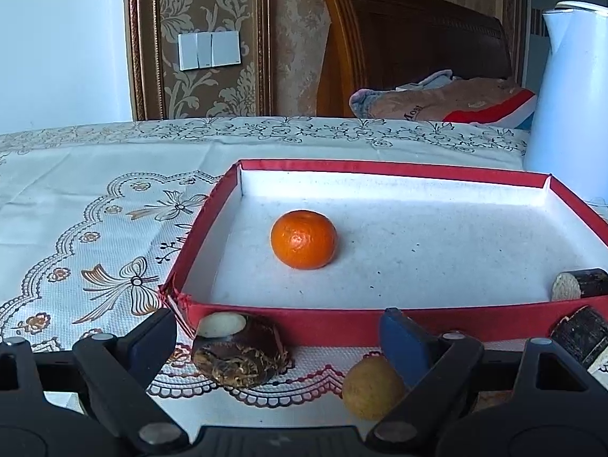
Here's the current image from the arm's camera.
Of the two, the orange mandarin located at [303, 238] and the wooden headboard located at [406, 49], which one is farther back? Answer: wooden headboard
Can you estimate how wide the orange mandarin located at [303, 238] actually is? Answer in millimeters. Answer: 44
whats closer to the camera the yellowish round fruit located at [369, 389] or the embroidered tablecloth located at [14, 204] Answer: yellowish round fruit
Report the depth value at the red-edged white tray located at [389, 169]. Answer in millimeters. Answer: 351
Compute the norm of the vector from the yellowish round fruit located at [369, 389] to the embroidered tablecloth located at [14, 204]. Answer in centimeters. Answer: 38.7
